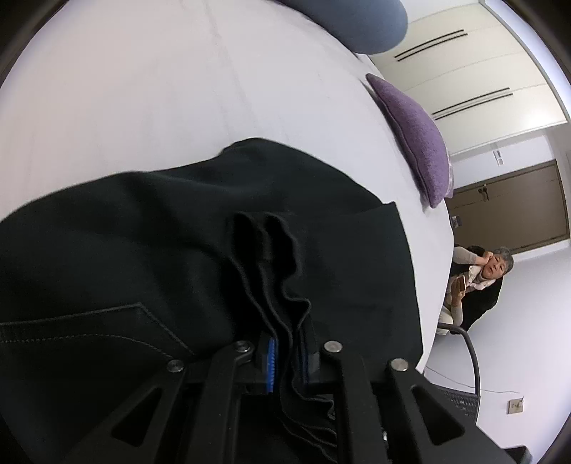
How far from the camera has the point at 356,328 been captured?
0.529 feet

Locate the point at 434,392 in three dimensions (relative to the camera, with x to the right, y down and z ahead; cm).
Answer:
(4.9, 4.8, 4.7)

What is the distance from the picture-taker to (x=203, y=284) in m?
0.097

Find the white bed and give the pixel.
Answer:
[178,89]

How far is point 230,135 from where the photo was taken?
0.157 metres

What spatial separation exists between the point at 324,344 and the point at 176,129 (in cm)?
16.1

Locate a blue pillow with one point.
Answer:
(357,21)

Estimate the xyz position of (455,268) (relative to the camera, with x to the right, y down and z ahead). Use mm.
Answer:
(1108, 151, 1110)

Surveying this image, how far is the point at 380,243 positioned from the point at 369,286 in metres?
0.049

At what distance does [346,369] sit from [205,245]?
8.1cm

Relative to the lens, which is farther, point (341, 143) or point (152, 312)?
point (341, 143)

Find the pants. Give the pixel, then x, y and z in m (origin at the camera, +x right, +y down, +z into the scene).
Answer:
[150,250], at (-0.062, 0.002, 0.087)

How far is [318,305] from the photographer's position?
0.141 m

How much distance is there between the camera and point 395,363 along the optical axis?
66mm

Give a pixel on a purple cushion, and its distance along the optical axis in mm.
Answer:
(417,139), 481 mm

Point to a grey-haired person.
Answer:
[478,281]

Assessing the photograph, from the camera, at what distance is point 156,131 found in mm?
117

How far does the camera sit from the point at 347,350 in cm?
7.7

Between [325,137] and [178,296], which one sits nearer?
[178,296]

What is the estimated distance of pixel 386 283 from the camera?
0.640 feet

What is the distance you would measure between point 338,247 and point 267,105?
0.536 ft

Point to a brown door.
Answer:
[510,207]
